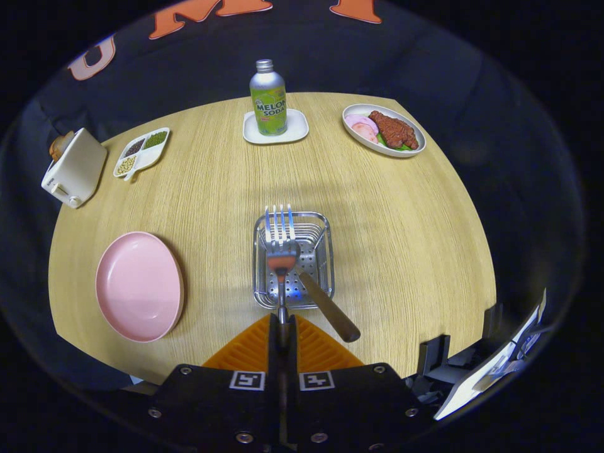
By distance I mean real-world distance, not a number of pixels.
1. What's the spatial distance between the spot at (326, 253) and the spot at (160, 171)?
38.2 centimeters
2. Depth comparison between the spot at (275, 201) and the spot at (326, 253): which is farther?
The spot at (275, 201)
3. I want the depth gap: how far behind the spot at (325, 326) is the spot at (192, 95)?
23.5 centimeters
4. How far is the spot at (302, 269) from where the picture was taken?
26.0 centimeters
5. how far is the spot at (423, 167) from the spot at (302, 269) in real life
34.2 centimeters
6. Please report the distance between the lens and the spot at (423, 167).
36.1 centimeters
